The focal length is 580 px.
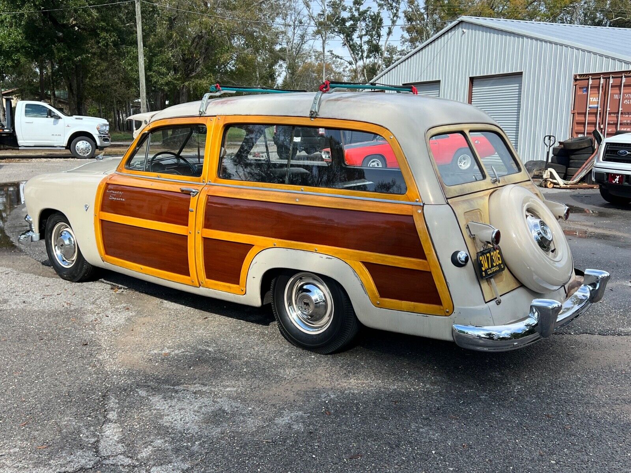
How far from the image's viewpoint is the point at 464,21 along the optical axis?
64.5ft

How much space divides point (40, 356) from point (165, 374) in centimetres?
101

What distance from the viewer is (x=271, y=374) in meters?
3.95

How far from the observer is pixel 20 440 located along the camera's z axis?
3.17 m

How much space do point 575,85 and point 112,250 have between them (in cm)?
1506

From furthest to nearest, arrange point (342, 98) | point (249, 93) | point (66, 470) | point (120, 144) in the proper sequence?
point (120, 144) → point (249, 93) → point (342, 98) → point (66, 470)

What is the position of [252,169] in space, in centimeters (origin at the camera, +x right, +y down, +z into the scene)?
(-48, -50, 439)

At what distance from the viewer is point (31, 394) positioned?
3.67 m

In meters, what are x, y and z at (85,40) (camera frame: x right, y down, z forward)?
(-11.08, -9.43, 28.14)

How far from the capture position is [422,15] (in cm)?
5438

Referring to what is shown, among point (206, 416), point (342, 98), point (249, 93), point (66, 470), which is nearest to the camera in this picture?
point (66, 470)

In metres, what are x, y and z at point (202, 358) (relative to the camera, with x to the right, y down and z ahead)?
(-0.81, 0.88, 4.21)

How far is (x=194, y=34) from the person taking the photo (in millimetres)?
32250

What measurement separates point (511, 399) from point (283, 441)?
4.80 feet

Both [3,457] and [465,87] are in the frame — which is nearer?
[3,457]

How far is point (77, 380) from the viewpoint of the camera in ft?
12.7

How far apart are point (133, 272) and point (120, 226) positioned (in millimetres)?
417

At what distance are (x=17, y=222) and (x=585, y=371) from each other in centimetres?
873

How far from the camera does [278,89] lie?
5.22 metres

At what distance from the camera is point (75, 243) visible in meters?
5.80

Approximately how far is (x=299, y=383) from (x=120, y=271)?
7.60 feet

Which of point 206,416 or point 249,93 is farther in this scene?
point 249,93

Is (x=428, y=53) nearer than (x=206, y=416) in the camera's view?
No
